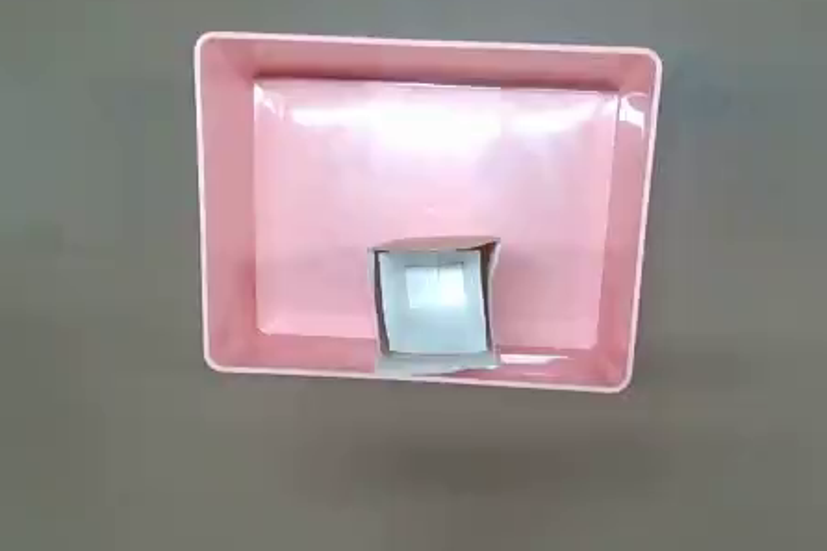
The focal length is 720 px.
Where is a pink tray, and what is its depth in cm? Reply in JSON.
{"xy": [340, 145], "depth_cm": 59.9}
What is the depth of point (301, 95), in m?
0.591
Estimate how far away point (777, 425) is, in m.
0.636
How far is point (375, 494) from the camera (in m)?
0.671
